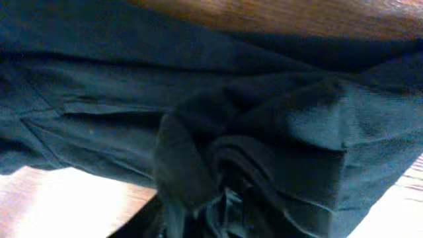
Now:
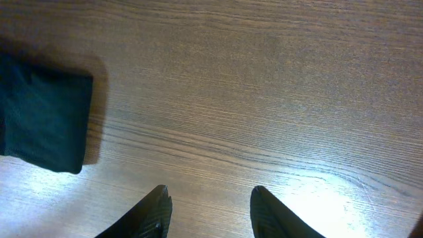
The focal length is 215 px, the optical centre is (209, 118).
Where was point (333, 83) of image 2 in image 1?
out of view
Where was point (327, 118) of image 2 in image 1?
out of view
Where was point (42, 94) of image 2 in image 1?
out of view
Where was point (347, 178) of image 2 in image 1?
out of view
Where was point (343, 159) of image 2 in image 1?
out of view
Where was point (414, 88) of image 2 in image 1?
out of view
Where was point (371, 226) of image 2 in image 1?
out of view
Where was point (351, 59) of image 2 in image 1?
out of view
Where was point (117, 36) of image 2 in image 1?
out of view
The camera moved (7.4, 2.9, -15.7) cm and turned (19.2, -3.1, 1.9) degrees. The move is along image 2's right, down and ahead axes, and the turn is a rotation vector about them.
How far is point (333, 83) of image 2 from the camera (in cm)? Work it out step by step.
In image 1: out of view, so can't triangulate
Depth by eye ~ 25.1 cm
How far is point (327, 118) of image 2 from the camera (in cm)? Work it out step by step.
In image 1: out of view, so can't triangulate
Depth by eye ~ 25.9 cm
